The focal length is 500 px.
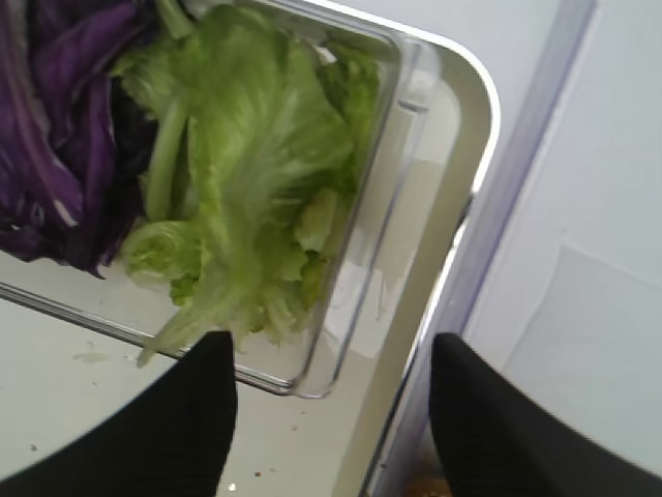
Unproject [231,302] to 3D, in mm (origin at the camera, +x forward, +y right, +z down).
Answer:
(189, -39, 26)

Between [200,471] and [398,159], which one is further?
[398,159]

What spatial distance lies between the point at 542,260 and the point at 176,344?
0.509 feet

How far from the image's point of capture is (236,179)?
0.169 metres

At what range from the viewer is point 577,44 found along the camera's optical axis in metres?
0.198

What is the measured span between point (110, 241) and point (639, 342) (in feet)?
0.756

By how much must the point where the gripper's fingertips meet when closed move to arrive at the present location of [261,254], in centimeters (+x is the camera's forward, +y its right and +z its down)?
(6.0, -2.6, -2.5)

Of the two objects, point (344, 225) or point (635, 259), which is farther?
point (635, 259)

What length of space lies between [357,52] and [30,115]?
4.87 inches

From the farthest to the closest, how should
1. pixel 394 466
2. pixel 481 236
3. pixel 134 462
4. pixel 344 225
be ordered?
pixel 394 466 > pixel 481 236 > pixel 344 225 > pixel 134 462

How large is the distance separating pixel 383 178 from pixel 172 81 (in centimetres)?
9.3

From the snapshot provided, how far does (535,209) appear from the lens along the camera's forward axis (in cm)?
21.5

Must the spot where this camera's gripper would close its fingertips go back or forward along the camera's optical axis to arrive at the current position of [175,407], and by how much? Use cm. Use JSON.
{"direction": "back", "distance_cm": 3.5}

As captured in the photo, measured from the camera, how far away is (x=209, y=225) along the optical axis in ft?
0.593

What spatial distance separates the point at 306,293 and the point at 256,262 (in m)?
0.039

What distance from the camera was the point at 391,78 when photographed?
20.3 centimetres

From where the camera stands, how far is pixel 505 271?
22.2 cm

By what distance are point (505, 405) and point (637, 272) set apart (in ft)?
0.543

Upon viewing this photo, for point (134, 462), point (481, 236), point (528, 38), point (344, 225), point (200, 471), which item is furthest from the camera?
point (481, 236)

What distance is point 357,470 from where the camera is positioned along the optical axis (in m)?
0.254

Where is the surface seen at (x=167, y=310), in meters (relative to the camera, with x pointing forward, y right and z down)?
(0.243, -0.080, 0.037)

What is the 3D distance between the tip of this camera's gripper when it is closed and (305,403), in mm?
138

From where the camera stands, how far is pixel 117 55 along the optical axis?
184mm

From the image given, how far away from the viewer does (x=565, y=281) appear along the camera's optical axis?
220mm

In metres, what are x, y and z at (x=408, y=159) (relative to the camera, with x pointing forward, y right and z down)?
(0.214, 0.031, -0.031)

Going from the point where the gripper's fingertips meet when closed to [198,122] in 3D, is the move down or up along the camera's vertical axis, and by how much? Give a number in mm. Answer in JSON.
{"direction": "up", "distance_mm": 71}

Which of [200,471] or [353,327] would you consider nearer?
[200,471]
